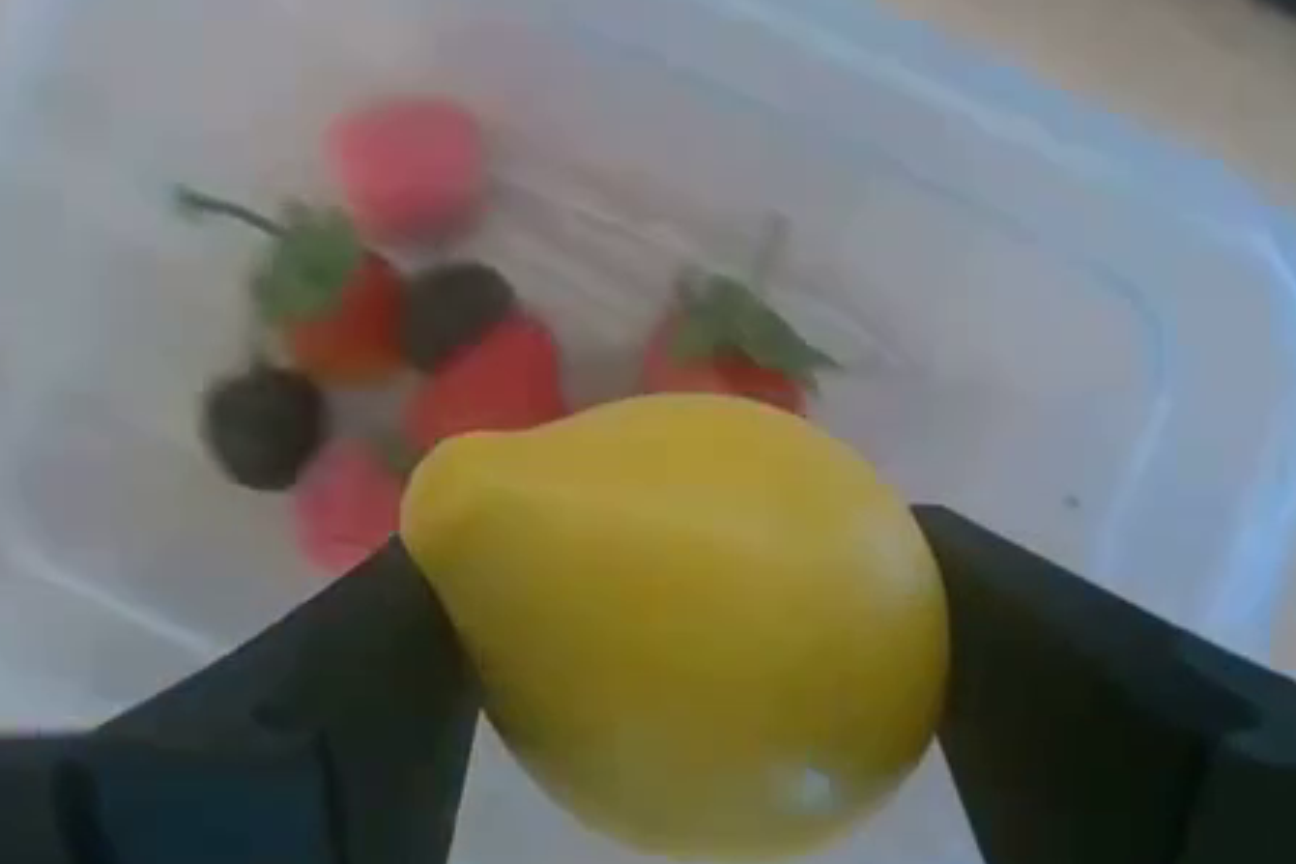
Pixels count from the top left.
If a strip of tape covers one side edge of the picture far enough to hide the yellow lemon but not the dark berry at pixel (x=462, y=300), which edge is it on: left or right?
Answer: right
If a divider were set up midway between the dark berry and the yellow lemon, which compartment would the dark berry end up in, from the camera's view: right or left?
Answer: left
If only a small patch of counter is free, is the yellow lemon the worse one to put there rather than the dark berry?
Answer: yes
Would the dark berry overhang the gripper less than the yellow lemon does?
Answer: yes
